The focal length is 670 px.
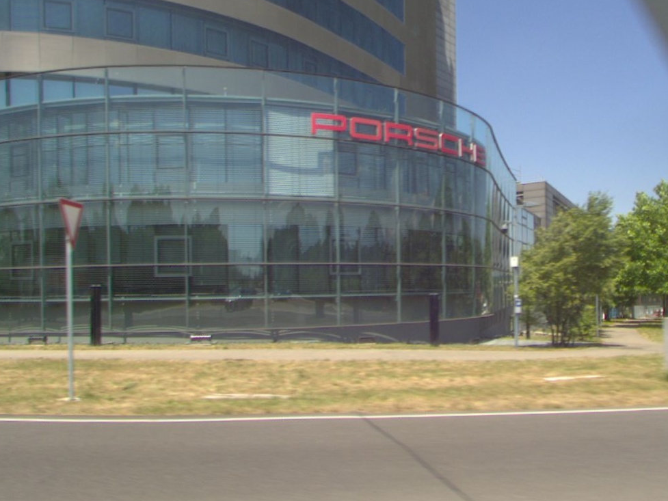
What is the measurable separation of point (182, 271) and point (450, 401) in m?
15.5

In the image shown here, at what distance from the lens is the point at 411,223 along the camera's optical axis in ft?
88.5

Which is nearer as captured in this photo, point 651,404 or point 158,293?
point 651,404

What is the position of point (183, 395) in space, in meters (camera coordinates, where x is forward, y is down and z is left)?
(10.61, 2.18, 2.33)

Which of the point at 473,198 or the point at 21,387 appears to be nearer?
the point at 21,387

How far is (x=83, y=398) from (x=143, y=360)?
5.54m

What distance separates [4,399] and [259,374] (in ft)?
14.3

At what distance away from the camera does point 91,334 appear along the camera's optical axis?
24.5m

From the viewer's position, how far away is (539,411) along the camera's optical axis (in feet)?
30.7

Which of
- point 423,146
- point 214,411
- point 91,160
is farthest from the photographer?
point 423,146

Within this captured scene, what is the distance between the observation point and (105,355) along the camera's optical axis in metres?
18.3

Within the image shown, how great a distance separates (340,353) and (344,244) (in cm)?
825

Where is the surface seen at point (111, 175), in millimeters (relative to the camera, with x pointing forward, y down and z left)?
(23783, -2434, 7507)

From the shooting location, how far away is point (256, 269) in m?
24.8

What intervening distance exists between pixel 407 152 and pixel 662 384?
1534 cm

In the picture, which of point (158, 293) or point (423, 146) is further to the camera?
point (423, 146)

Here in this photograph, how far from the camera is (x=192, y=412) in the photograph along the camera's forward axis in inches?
360

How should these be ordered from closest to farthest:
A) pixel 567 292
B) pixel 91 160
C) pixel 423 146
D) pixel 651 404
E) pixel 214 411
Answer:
pixel 214 411 → pixel 651 404 → pixel 567 292 → pixel 91 160 → pixel 423 146

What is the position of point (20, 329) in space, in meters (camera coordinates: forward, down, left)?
(25.80, 2.83, 11.51)

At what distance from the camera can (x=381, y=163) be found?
25.7 metres

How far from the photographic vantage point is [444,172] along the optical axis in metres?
27.4

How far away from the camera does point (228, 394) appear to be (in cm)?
1107

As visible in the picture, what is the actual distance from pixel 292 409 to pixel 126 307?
16257 mm
